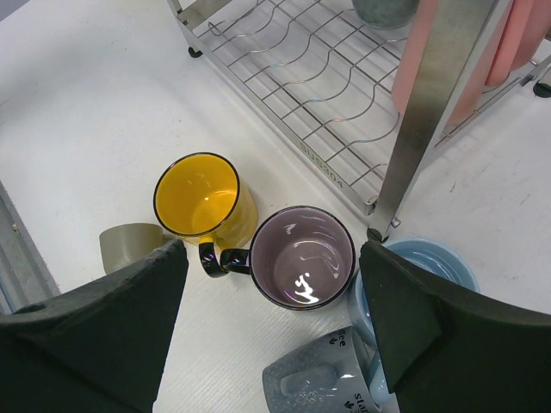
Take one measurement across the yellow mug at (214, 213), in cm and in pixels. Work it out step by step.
Actual size ≈ 11.0 cm
Opposite edges: (170, 166), (243, 244)
Size in pixels = √((243 - 170)² + (244 - 166)²) = 107 px
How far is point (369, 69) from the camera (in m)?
0.44
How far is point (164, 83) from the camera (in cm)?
50.1
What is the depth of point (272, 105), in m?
0.45
